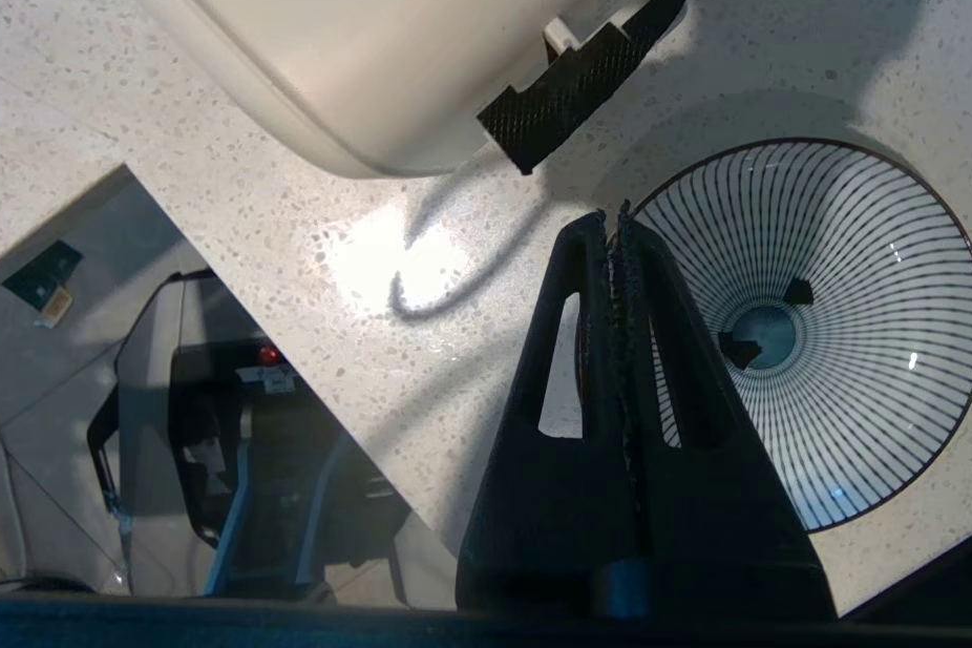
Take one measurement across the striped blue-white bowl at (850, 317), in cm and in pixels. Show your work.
True size: about 16.8 cm
Edges: (755, 143), (930, 461)
Apparent size = sqrt((930 - 755)^2 + (461 - 143)^2) = 363 px
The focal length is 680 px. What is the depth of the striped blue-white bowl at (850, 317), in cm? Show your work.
Depth = focal length * true size / apparent size = 680 * 16.8 / 363 = 31.5 cm
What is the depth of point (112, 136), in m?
0.30
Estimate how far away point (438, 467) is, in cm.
33.5
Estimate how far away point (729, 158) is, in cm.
28.6
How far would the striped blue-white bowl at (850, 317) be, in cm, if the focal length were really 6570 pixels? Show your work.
Depth = focal length * true size / apparent size = 6570 * 16.8 / 363 = 304.1 cm
